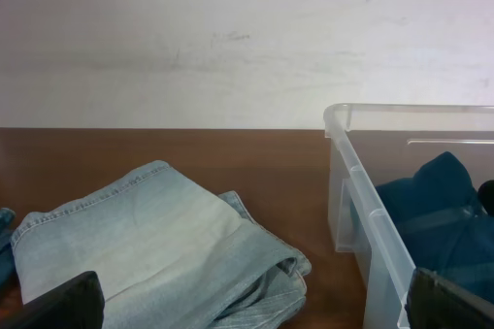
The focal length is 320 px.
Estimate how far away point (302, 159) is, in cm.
51.1
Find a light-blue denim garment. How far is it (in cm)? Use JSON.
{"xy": [200, 275], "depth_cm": 26.5}
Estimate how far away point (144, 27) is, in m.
0.526
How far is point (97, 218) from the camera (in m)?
0.318
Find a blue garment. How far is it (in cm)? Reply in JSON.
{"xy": [463, 243], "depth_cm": 24.2}
